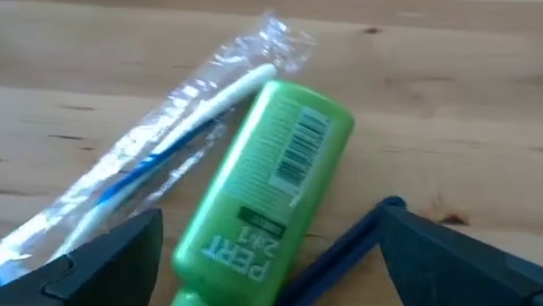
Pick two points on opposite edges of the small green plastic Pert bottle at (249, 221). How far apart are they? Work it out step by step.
Physical span ≈ 3.6 cm
Edges: (204, 199), (299, 246)
Span in pixels = √((299 − 204)² + (246 − 199)²) = 106 px
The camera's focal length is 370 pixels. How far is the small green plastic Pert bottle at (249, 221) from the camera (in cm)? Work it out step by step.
Depth = focal length × physical span / span in pixels = 370 × 3.6 / 106 = 12.6 cm
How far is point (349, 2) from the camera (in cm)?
17.1
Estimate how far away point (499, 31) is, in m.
0.168
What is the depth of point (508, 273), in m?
0.066
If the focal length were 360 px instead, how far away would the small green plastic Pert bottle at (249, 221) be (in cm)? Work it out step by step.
Depth = focal length × physical span / span in pixels = 360 × 3.6 / 106 = 12.2 cm
